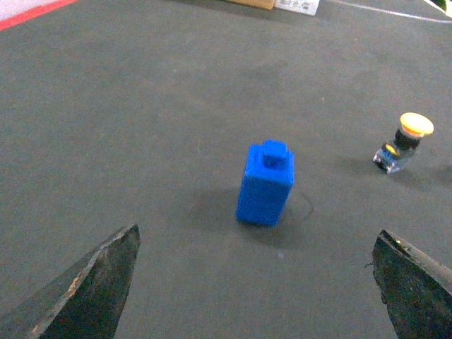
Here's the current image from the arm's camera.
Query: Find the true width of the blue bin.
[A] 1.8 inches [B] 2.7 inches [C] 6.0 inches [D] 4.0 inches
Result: A
